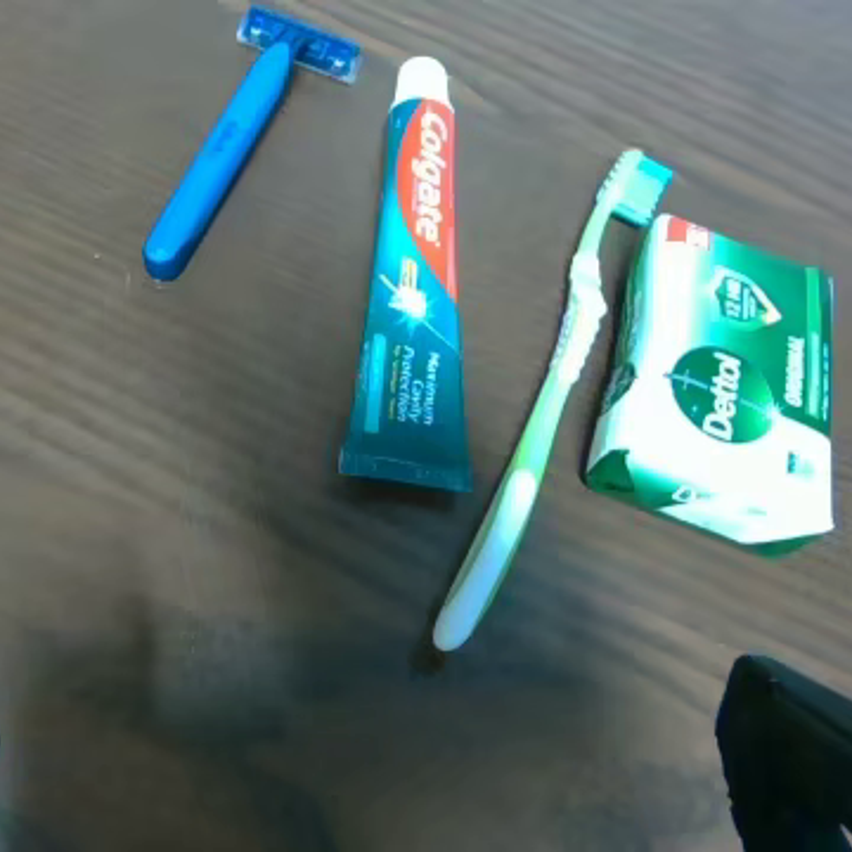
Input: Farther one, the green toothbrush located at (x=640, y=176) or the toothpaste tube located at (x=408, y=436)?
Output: The more distant is the green toothbrush.
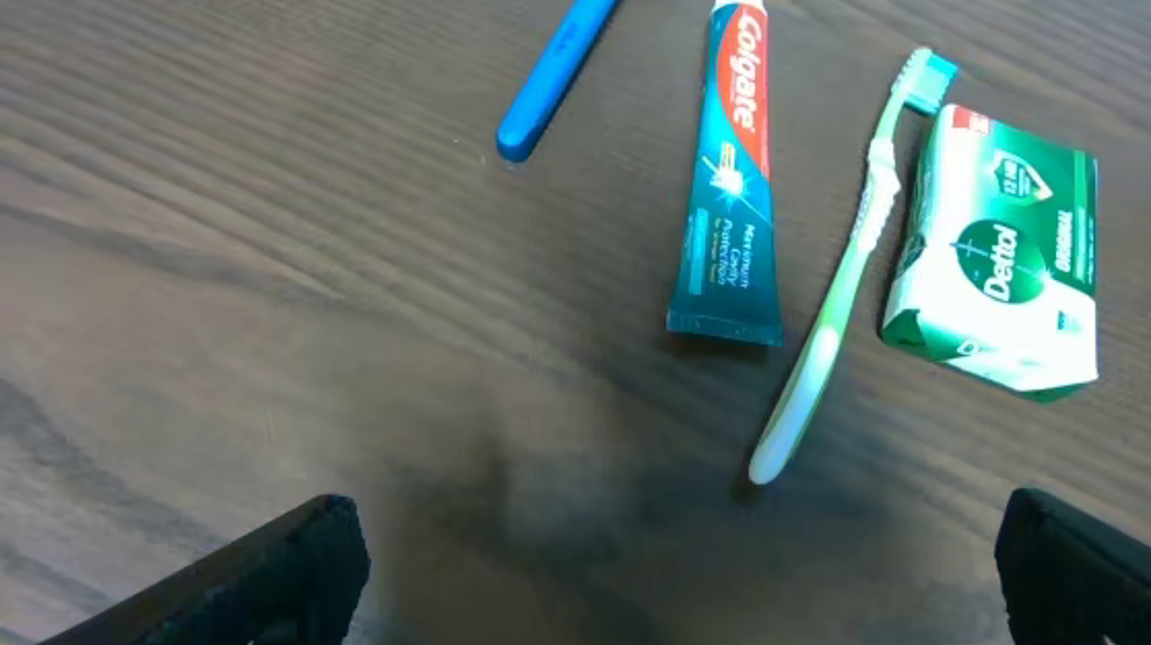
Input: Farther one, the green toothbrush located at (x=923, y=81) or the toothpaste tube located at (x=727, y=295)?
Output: The more distant is the green toothbrush.
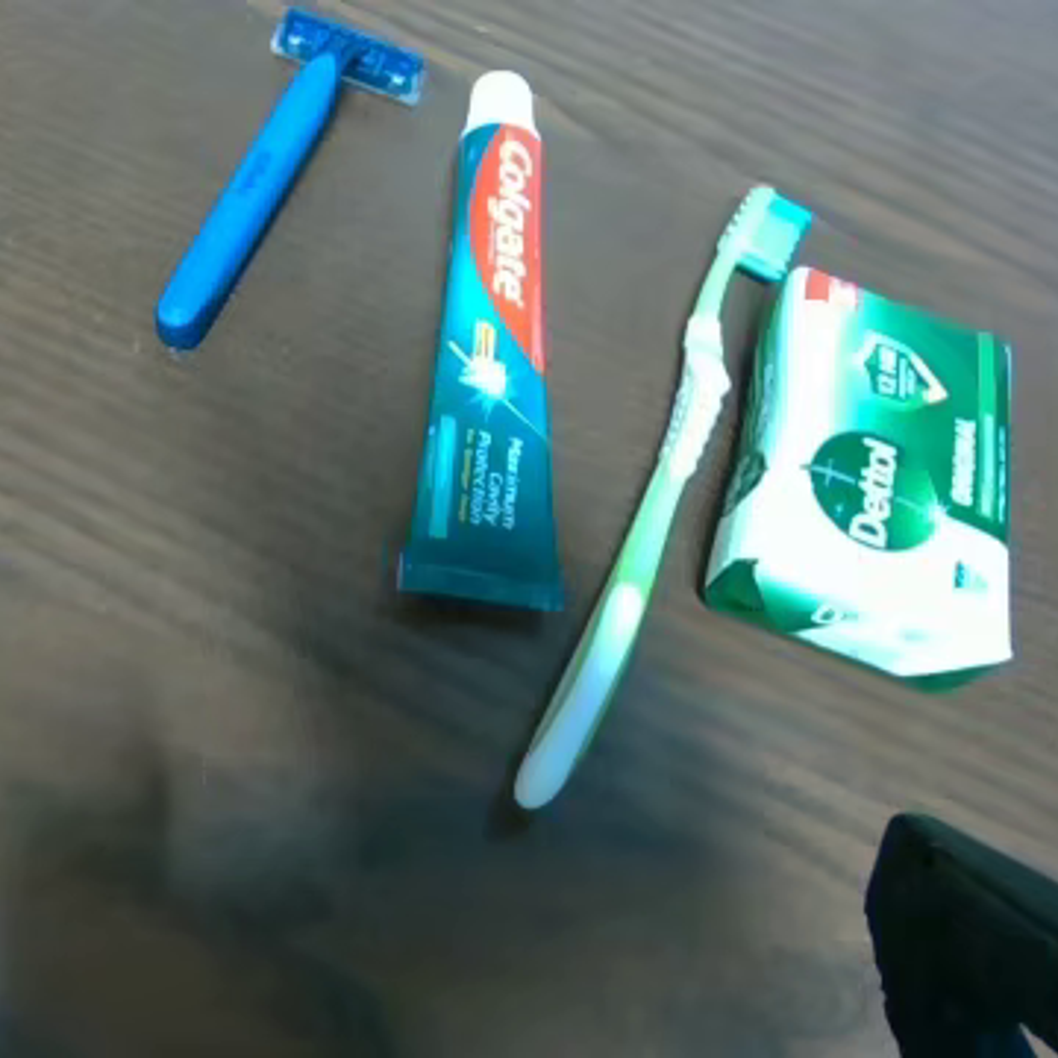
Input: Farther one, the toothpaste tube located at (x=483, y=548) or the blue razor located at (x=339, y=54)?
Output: The more distant is the blue razor.
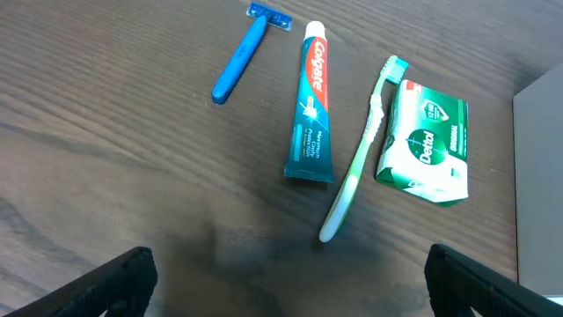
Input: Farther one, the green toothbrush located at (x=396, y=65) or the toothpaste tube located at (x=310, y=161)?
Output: The more distant is the green toothbrush.
